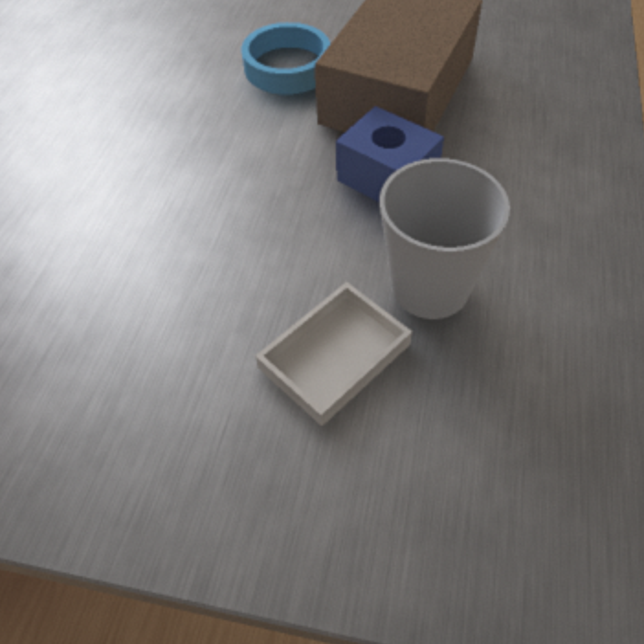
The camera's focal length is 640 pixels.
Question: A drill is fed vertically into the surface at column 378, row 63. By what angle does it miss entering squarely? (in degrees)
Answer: 0

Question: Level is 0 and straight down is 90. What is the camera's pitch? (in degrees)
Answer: 55

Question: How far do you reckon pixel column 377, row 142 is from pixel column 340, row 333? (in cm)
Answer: 19

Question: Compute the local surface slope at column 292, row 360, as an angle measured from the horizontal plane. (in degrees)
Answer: 1

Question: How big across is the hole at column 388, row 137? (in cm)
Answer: 3

